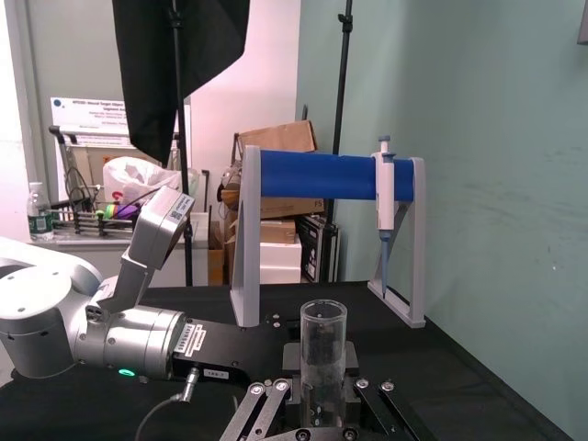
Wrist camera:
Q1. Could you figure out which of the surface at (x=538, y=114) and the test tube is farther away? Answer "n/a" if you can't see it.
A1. The surface at (x=538, y=114)

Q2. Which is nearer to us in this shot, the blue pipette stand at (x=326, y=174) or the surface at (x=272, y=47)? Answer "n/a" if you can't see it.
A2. The blue pipette stand at (x=326, y=174)

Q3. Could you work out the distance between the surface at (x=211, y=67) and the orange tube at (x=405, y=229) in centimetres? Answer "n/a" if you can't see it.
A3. n/a

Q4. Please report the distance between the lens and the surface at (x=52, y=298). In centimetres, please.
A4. Roughly 28.9 cm

